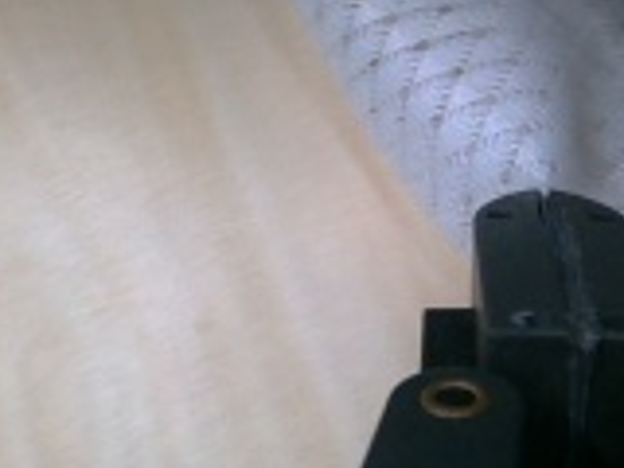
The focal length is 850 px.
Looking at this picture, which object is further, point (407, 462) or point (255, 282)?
point (255, 282)

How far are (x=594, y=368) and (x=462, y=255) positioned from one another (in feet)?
0.138

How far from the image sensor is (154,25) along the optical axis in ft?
0.505

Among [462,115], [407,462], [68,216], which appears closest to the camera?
[407,462]

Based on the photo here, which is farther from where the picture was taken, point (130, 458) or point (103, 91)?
point (103, 91)

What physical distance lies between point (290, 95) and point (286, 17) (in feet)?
0.046

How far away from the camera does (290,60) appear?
14.2cm

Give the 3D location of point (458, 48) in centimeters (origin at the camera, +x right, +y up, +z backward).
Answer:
(2.1, 2.6, -11.8)

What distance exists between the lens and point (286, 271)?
0.429 ft

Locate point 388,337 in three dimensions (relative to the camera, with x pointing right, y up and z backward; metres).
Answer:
(0.011, -0.015, -0.123)

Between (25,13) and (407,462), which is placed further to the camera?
(25,13)

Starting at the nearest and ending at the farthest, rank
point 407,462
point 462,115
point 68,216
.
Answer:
point 407,462
point 462,115
point 68,216

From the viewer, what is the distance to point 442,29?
12.0cm

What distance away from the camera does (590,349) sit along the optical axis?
7.1cm

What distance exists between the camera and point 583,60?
0.395 ft

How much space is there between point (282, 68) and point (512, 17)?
4.0cm

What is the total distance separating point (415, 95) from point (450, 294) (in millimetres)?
28

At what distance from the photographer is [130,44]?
153 mm

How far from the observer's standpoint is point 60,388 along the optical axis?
133mm

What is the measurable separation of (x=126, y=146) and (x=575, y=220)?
8.2 centimetres

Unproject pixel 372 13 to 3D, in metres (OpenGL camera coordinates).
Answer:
(0.009, 0.032, -0.124)

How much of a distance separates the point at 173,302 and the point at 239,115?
0.032m

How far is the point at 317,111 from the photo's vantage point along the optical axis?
5.28 inches
